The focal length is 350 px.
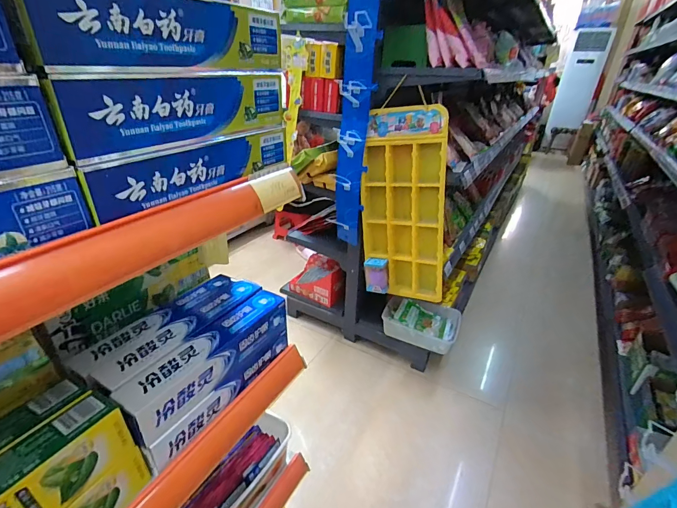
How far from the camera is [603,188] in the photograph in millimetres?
1566

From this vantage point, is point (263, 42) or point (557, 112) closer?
point (263, 42)

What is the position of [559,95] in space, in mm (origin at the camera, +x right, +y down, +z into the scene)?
(1079, -776, 1706)

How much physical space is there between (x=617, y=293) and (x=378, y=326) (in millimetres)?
938

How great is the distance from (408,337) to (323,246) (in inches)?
22.00

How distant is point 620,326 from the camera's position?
1.152m

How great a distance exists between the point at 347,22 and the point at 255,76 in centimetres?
65.7

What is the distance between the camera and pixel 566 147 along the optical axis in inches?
76.96

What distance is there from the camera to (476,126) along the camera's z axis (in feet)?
4.145

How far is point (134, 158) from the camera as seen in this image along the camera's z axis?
263 millimetres

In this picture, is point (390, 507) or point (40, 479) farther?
point (390, 507)

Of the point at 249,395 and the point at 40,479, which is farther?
the point at 249,395

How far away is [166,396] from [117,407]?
44mm

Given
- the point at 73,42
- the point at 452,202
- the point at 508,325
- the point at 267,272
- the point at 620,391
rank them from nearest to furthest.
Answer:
the point at 73,42 → the point at 620,391 → the point at 452,202 → the point at 508,325 → the point at 267,272

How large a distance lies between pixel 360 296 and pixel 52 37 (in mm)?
1503

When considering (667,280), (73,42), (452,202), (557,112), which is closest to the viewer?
(73,42)

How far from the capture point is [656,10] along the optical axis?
2.871 ft

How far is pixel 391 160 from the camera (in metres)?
1.104

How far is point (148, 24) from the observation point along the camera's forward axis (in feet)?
0.805

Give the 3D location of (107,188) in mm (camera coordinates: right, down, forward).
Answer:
(-166, -47, 252)

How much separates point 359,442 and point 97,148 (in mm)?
1307

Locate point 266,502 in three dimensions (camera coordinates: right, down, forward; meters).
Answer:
(-0.127, 0.436, 0.615)

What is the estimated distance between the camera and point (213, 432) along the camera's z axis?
0.437 metres
